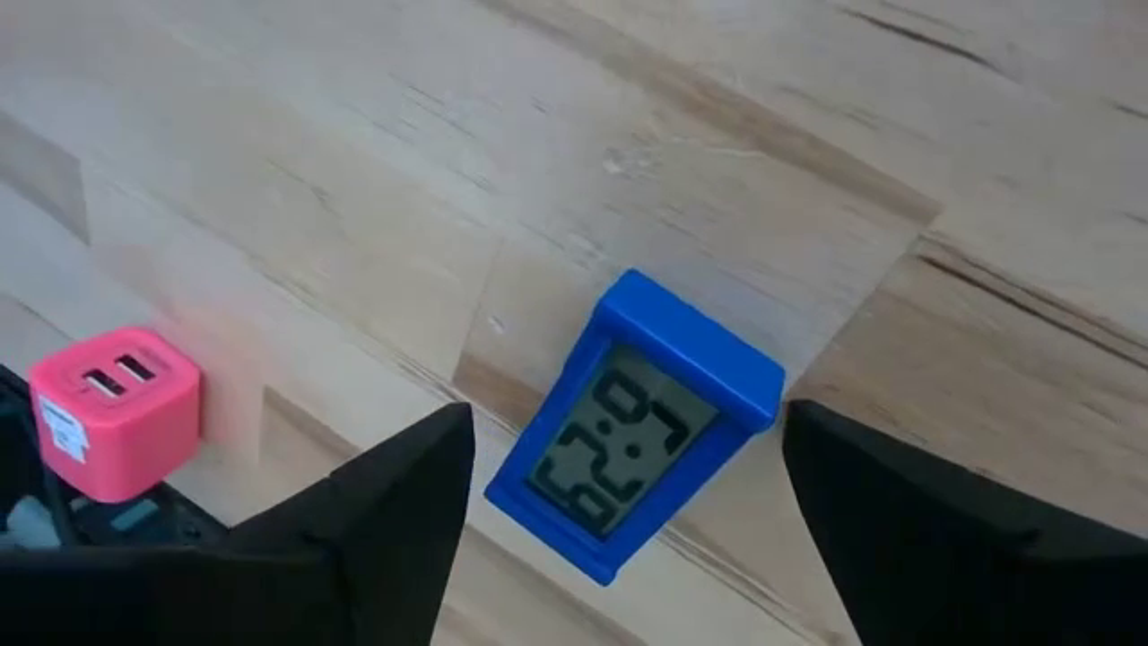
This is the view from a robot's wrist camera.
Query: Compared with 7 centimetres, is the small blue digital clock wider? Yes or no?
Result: No
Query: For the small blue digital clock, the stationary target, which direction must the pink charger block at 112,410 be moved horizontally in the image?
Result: Right
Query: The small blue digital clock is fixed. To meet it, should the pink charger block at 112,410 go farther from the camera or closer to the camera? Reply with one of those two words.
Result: Closer
